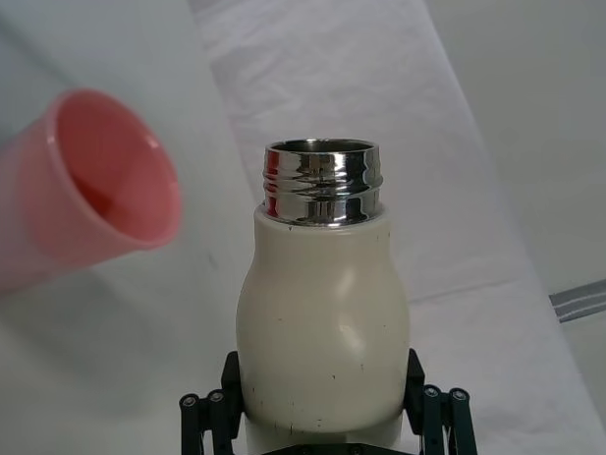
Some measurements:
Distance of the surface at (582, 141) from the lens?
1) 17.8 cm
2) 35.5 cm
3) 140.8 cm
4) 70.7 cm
4

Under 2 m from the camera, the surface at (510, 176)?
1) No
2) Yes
2

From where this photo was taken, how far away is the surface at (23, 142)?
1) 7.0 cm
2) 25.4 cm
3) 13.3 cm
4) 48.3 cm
3

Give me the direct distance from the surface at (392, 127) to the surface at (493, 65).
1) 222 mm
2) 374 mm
2

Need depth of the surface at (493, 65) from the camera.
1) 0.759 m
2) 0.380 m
1

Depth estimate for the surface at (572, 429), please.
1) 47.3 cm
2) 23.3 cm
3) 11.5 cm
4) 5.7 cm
1

